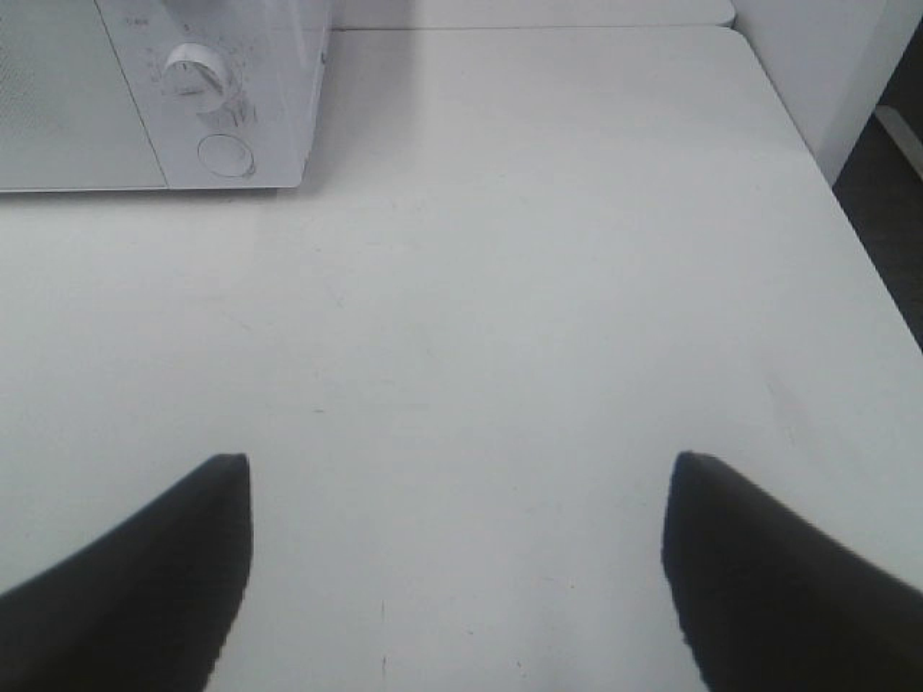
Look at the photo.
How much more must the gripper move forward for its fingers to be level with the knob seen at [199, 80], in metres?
0.349 metres

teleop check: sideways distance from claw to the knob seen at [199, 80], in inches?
Left by 5.7 inches

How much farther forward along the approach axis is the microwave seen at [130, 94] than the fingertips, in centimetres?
37.4 centimetres

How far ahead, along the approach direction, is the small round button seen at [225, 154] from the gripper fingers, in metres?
0.398 metres

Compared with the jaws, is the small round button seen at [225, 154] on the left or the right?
Left

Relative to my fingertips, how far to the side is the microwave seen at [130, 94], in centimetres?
Left by 19.7 centimetres

